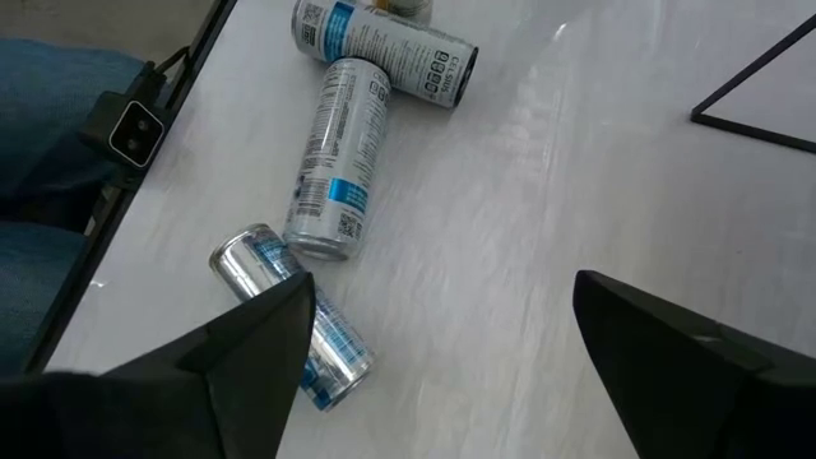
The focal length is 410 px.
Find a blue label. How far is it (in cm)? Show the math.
Location: (347, 193)
Endpoints: (330, 186), (367, 202)
Apparent size = √((367 − 330)² + (202 − 186)²) = 40 px
Physical size ≈ 2.9 cm
Depth = focal length × physical size ÷ apparent size = 410 × 2.9 ÷ 40 = 29.7 cm
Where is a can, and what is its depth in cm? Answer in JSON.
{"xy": [253, 263], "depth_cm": 29.8}
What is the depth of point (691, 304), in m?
0.34
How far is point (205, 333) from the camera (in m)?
0.07
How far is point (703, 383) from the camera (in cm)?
6.7
